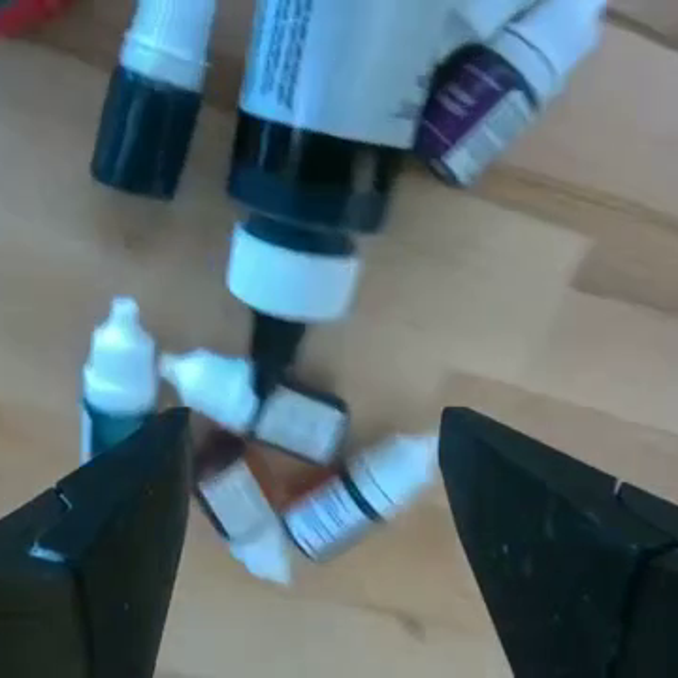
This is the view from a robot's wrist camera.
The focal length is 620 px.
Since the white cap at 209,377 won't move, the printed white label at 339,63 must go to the left in the image to meet it.
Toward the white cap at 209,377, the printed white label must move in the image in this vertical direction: down.
